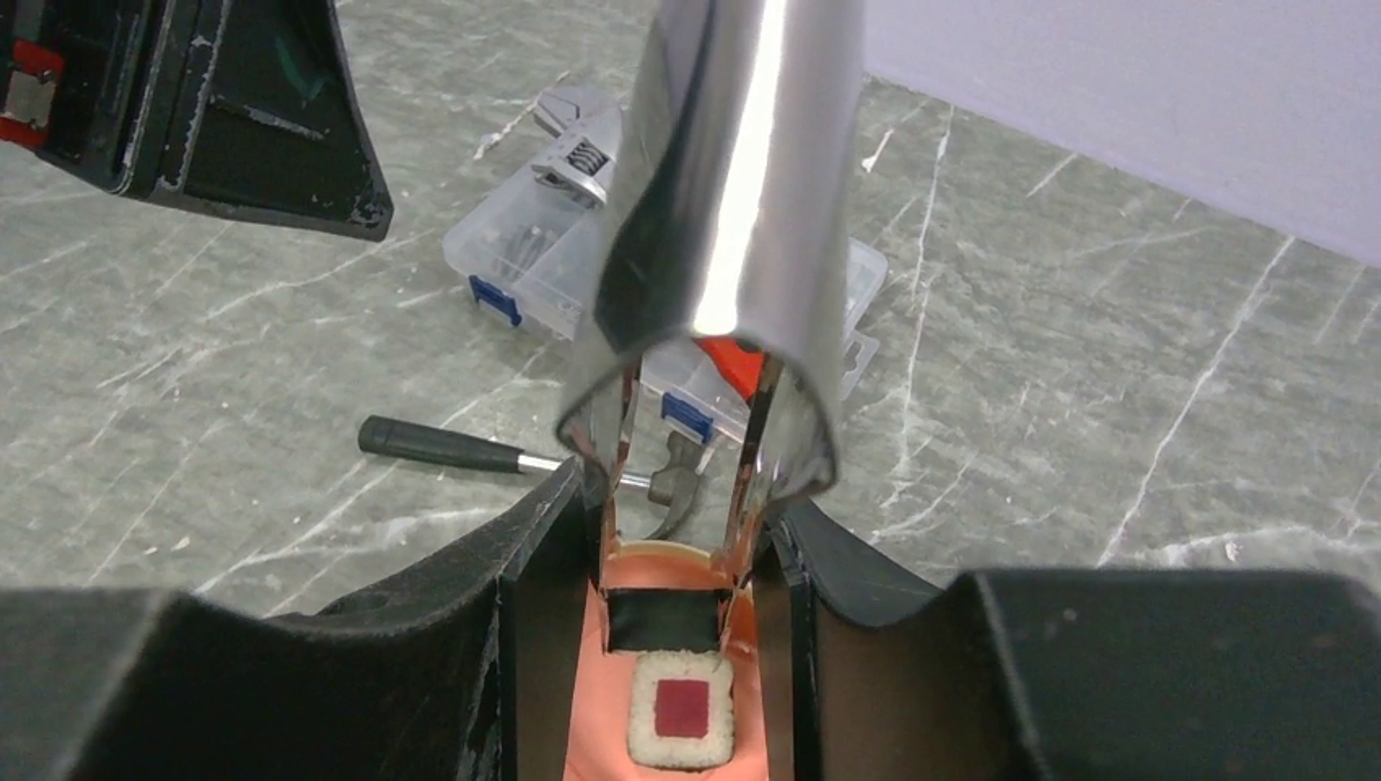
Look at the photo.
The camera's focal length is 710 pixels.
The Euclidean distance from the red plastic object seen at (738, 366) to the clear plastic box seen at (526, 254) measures 13.0 cm.
